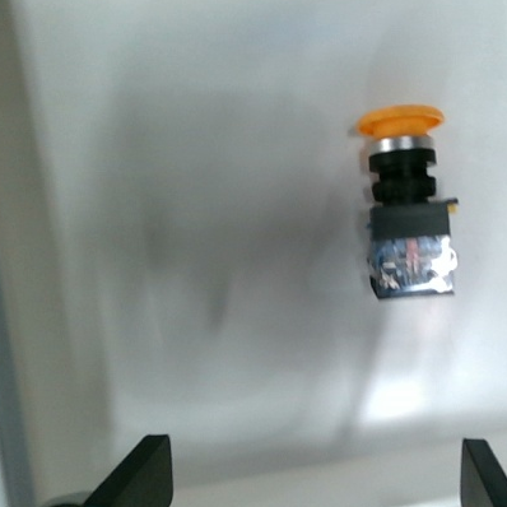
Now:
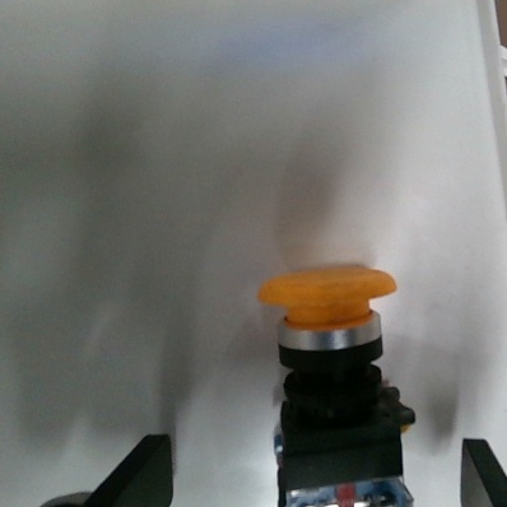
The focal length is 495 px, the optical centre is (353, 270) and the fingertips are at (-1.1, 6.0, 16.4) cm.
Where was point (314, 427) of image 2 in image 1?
[390, 203]
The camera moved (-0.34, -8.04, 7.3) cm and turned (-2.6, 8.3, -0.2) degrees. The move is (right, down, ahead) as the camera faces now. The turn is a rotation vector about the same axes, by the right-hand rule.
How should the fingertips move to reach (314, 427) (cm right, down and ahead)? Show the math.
In image 1: (390, 203)
Lens distortion: small
With the camera's turn undone = (390, 203) rotated by (2.6, -8.3, 0.2) degrees = (318, 180)
Disparity in y = 180 − 427 = -247 px
Pixels from centre = 180 − 270 = -90 px
Depth = (focal length × move down − pixels from centre × move ahead) ÷ disparity = (495 × (-8.04) − (-90) × 7.3) ÷ (-247) = (-3979.8 − (-657)) ÷ (-247) = -3322.8 ÷ (-247) = 13.5 cm
Right of the camera = (x − centre x) × depth ÷ focal length = (314 − 353) × 13.5 ÷ 495 = -1.1 cm
Down from the camera = (y − centre y) × depth ÷ focal length = (427 − 270) × 13.5 ÷ 495 = 4.3 cm
From the fingertips = (right, down, depth) − fingertips = (-1.1, 4.3, 13.5) − (-1.1, 6.0, 16.4) = (0.0, -1.7, -2.9) cm
Between the fingers? no
